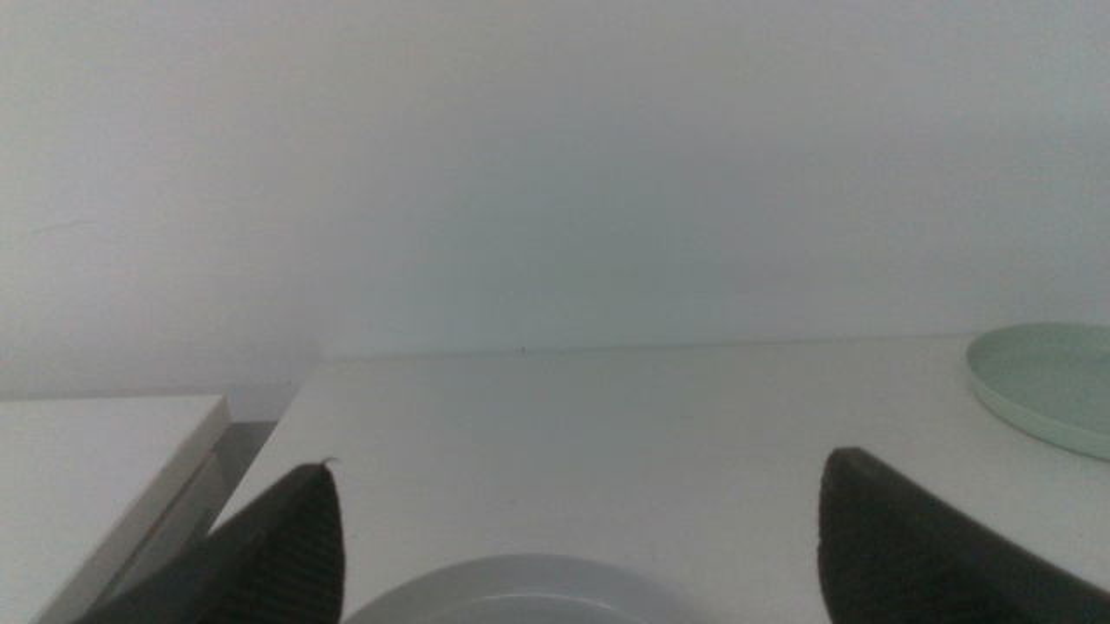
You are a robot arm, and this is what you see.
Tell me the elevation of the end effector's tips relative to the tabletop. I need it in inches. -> 7.8
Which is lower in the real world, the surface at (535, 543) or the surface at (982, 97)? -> surface at (535, 543)
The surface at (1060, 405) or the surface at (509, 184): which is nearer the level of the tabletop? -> surface at (1060, 405)
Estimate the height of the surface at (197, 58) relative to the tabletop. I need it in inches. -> 9.4
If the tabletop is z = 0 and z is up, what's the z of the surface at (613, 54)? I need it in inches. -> 9.1
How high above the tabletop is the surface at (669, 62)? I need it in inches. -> 8.8
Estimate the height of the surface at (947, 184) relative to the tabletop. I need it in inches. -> 4.9
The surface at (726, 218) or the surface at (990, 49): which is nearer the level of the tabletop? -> surface at (726, 218)
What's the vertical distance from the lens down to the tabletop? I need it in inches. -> 10.6
